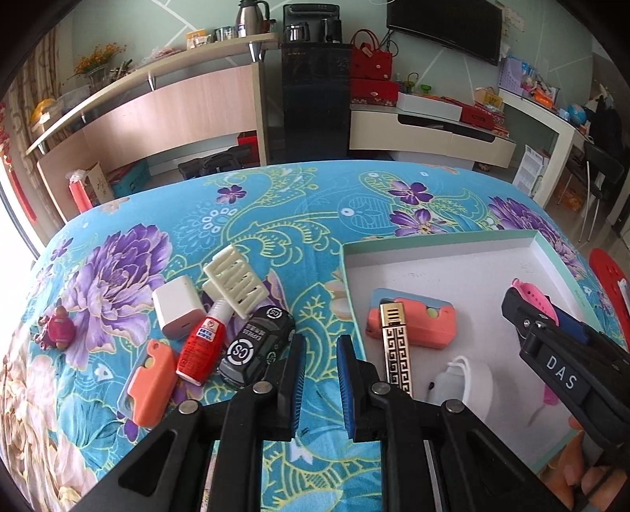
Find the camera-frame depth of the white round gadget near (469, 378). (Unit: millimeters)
107 millimeters
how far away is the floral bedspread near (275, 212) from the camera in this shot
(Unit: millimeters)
285 millimeters
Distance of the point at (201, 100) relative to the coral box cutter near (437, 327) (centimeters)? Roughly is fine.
143 centimeters
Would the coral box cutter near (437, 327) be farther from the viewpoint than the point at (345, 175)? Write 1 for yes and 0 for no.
0
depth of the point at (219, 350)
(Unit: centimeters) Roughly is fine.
17 centimeters
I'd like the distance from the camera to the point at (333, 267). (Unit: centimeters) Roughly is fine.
23 centimeters
